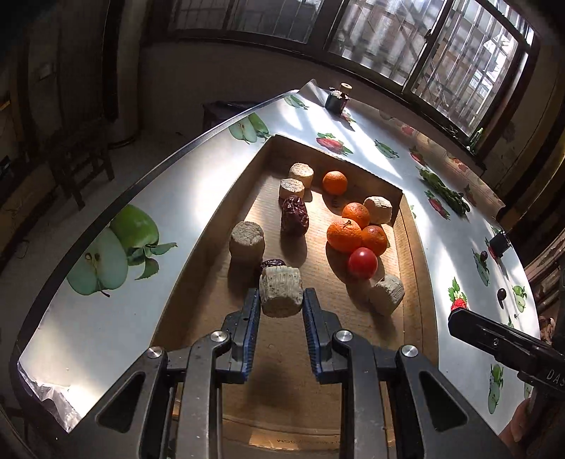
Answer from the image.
Input: Does point (364, 223) sit beyond the 10 centimeters mark from the camera? Return a boolean.
Output: true
Input: Estimate how far from the lens point (448, 184) is. A rough figure will do.
Output: 53 centimeters
Input: Say whether point (181, 124) is located less than 100 centimeters from the camera that shot this. Return a boolean.
Output: false
